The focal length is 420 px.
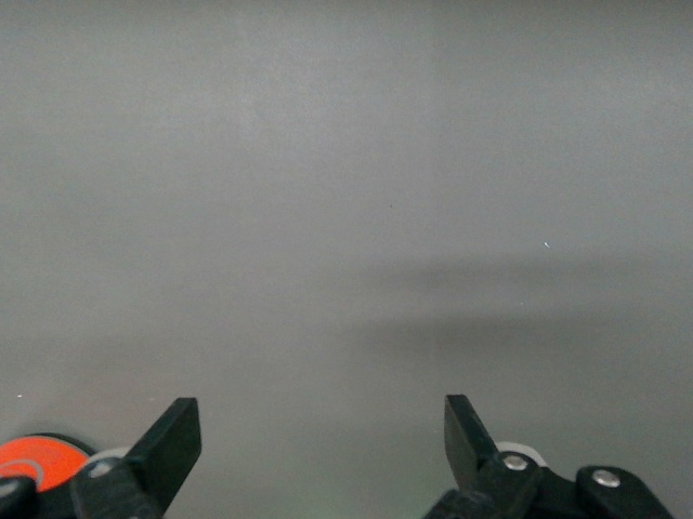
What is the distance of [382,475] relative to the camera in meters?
0.58

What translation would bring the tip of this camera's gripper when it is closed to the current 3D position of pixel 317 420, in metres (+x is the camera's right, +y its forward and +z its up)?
(-0.033, 0.397, -0.147)

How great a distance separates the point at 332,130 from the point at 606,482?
0.44m

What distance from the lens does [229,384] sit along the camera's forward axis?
55.5 cm

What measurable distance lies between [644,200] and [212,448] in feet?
2.07

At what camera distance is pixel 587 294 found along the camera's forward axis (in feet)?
1.67

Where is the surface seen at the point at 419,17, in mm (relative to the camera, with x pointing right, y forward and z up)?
(75, 449, 266)

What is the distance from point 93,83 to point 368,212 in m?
0.35

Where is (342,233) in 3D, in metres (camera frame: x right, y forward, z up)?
(-0.009, 0.504, 0.037)

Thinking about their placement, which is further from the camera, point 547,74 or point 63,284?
point 63,284

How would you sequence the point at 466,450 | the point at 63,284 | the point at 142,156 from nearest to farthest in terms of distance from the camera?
1. the point at 466,450
2. the point at 142,156
3. the point at 63,284

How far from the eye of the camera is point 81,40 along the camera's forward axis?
467 millimetres

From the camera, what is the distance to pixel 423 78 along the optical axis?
46.2 cm

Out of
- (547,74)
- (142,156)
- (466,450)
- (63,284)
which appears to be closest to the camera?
(466,450)

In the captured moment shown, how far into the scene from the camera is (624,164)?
0.47 meters

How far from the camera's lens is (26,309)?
54.2 cm

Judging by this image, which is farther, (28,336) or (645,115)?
(28,336)

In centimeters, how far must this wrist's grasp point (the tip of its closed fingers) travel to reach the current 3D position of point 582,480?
9.3

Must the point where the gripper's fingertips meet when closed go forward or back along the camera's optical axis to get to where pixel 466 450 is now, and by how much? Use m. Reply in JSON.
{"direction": "back", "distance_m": 0.041}

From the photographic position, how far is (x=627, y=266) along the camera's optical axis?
19.62 inches

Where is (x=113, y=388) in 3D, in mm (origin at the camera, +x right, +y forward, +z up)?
(-320, 563, -169)

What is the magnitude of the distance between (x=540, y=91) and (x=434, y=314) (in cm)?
28.1

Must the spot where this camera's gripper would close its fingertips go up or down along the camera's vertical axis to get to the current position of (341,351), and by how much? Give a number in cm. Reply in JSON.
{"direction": "down", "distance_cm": 5.0}

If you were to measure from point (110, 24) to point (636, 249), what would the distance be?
65.5 centimetres

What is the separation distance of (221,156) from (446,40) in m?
0.28

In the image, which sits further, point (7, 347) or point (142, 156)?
point (7, 347)

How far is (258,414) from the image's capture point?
0.56 meters
